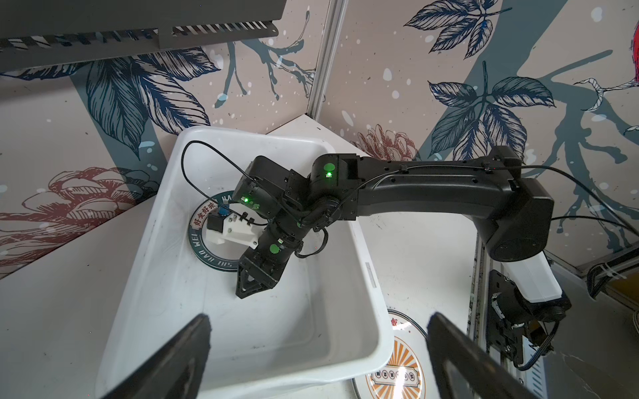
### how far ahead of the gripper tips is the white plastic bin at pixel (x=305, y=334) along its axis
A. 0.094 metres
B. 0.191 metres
B

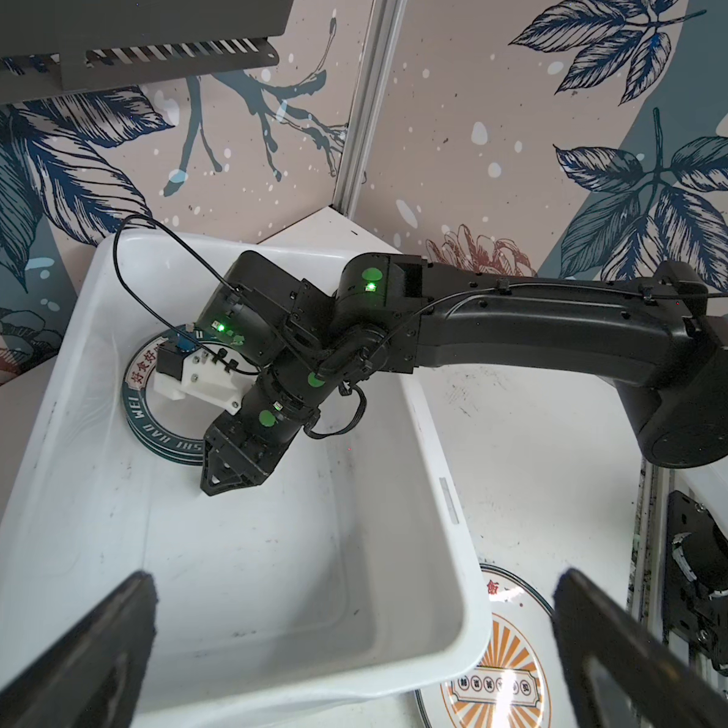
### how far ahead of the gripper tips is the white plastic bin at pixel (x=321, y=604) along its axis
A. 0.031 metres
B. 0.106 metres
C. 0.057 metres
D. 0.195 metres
D

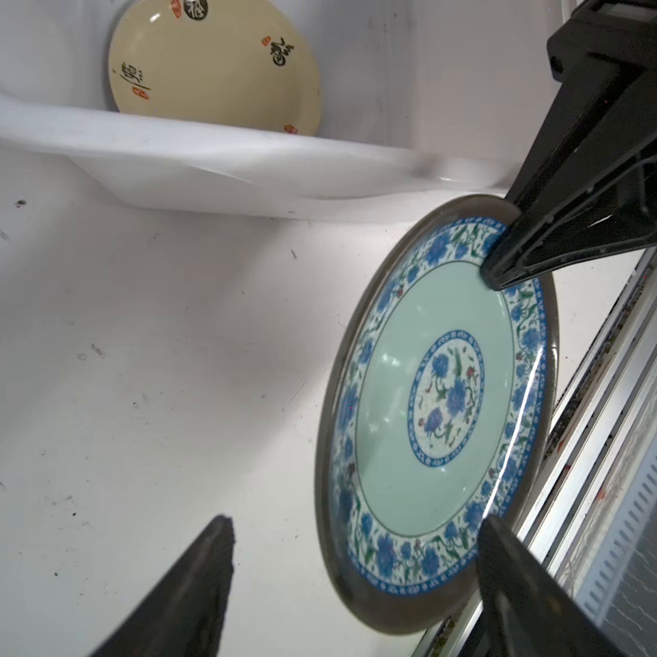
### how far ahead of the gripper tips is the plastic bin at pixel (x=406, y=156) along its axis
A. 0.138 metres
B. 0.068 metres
A

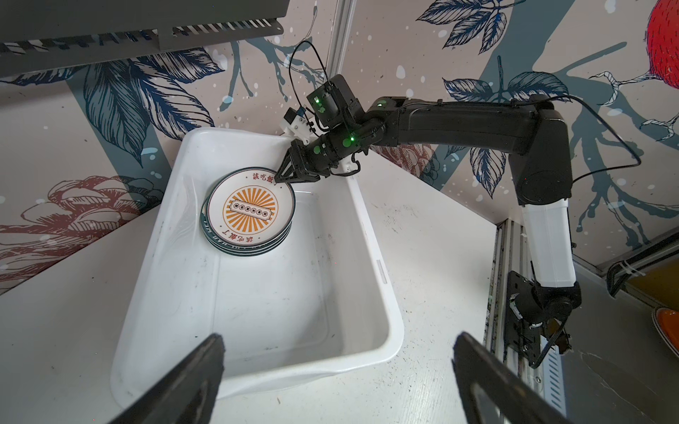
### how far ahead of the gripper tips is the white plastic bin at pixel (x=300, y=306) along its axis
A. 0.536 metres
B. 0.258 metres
B

